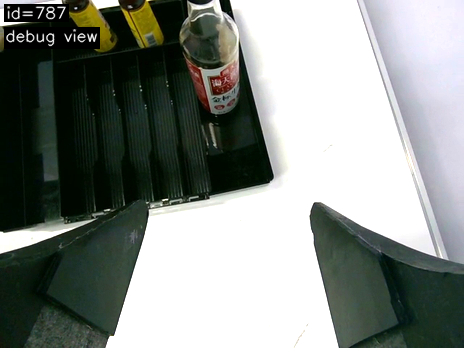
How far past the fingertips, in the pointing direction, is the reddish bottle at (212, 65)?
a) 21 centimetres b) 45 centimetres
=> a)
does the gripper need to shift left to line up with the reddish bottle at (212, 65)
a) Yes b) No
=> a)
